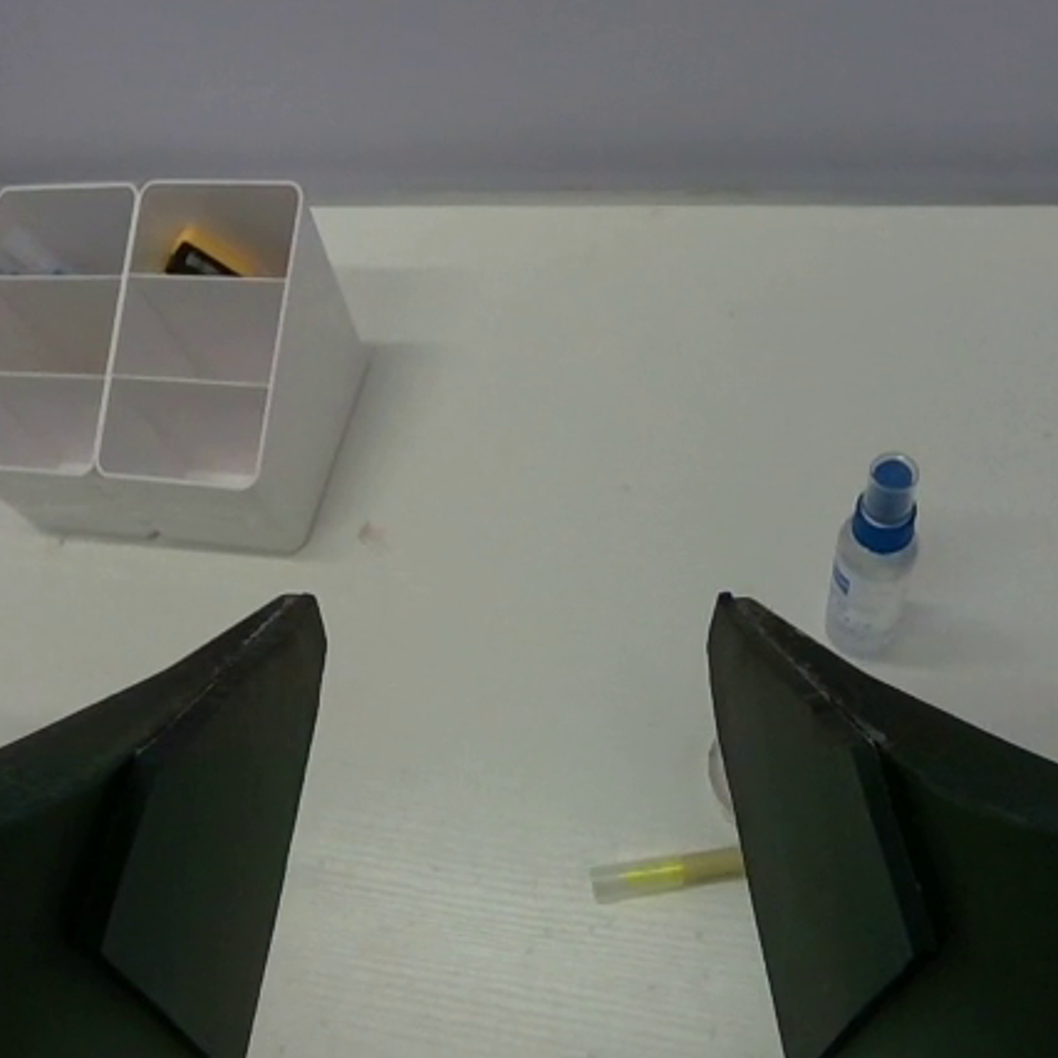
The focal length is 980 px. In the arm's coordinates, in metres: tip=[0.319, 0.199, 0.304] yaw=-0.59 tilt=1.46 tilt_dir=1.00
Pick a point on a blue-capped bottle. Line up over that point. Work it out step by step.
Blue-capped bottle: at (873, 561)
Where the gripper would land: (663, 950)
Gap right in the image ≈ 0.097 m
Gap up in the image ≈ 0.123 m
Image right, in the arm's axes = (cos(yaw), sin(yaw)) = (cos(-0.59), sin(-0.59)) = (0.831, -0.556)
Image up, in the arm's axes = (-sin(yaw), cos(yaw)) = (0.556, 0.831)
Move = gap right × image right + gap up × image up = 0.097 × (0.831, -0.556) + 0.123 × (0.556, 0.831) = (0.149, 0.048) m
Goal = tip + move = (0.319, 0.199) + (0.149, 0.048) = (0.468, 0.247) m
Length of the move = √(0.149² + 0.048²) = 0.157 m
Already lined up (within 0.02 m)? 0.157 ≥ 0.02, so no
